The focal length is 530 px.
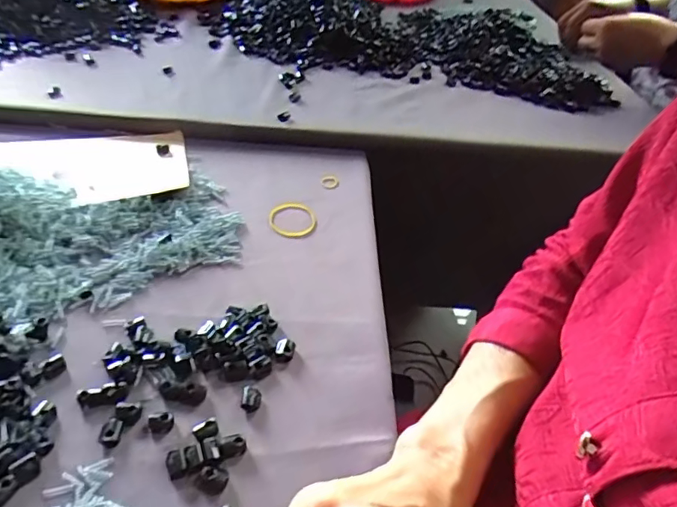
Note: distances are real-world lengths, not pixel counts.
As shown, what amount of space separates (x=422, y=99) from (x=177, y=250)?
426mm

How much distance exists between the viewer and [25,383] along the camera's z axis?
33.9 cm

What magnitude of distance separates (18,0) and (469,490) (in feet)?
2.927

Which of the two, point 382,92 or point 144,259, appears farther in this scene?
point 382,92

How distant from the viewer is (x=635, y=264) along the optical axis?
268mm

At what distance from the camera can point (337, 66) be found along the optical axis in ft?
2.548

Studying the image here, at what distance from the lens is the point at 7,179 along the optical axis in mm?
466

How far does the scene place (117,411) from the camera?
33.2cm

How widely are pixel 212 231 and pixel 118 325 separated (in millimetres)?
123

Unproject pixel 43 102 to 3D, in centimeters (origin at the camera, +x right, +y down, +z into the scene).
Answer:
(-35.7, -18.2, 63.8)

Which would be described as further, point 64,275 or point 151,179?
point 151,179

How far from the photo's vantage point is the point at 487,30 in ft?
2.843

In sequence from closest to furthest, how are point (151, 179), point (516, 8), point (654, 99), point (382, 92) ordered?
point (151, 179)
point (382, 92)
point (654, 99)
point (516, 8)

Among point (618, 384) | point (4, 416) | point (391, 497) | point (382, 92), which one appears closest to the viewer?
point (618, 384)

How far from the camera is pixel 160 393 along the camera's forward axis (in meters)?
0.347

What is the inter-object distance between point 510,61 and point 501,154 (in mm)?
152

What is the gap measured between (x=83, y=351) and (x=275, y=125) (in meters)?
0.350

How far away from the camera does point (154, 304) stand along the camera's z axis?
1.343 ft

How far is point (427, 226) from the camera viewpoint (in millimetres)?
789

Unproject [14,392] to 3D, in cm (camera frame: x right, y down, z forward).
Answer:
(-20.0, 8.6, 32.6)

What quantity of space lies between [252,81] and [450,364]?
674 mm

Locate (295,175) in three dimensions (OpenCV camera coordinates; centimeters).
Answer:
(-4.7, -8.6, 57.8)

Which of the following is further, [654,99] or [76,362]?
[654,99]
